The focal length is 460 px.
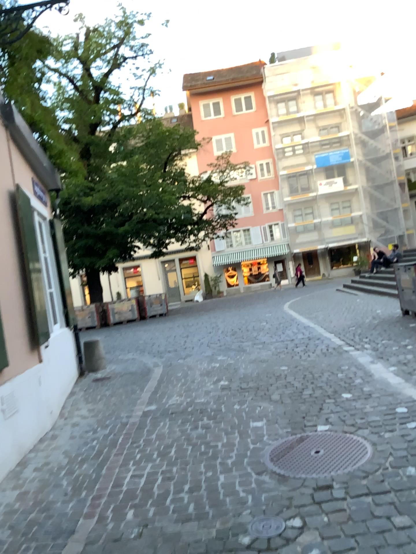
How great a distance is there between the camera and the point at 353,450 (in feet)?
9.86

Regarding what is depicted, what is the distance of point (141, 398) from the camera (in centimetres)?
489

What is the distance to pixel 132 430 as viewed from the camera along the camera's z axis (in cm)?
398

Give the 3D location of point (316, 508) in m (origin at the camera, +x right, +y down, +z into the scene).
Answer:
(0.57, 1.24, 2.40)

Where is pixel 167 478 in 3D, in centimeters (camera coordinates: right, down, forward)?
(-26, 135, 299)

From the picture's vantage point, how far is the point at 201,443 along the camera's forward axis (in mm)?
3461

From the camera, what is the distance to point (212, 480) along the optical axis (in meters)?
2.87

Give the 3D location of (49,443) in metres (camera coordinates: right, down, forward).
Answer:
(-1.32, 1.45, 3.86)

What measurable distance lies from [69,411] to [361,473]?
3.07 metres

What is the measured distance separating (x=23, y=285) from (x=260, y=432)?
2497mm

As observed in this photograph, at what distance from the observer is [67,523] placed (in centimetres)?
261

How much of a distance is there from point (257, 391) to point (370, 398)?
1.09m

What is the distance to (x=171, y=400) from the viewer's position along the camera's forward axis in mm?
4656

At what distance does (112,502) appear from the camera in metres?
2.80

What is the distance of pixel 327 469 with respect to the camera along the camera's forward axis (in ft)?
9.20
